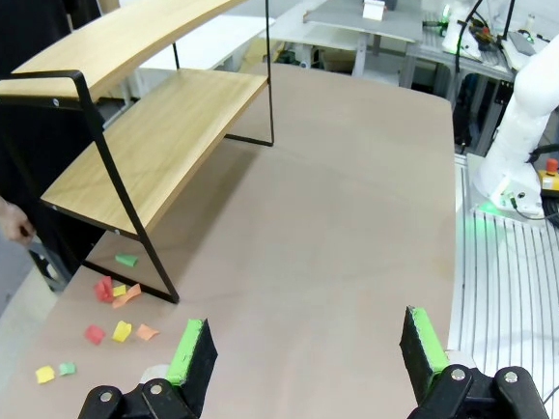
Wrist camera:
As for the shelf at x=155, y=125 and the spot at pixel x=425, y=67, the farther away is the spot at pixel x=425, y=67.
